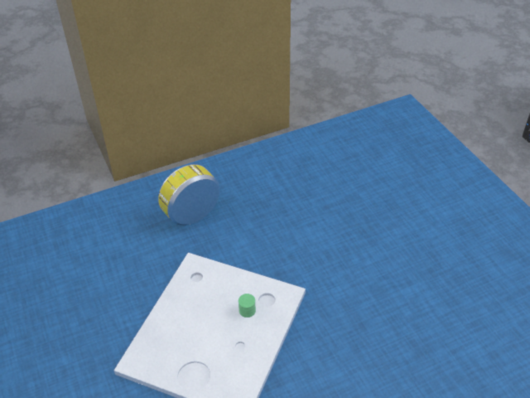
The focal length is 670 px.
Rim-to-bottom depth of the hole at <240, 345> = 0.3 centimeters
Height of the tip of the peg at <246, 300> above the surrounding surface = 2.1 centimeters
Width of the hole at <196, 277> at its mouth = 1.6 centimeters
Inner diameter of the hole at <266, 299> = 2.2 centimeters
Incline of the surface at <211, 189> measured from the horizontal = 90 degrees
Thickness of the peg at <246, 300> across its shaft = 2.1 centimeters
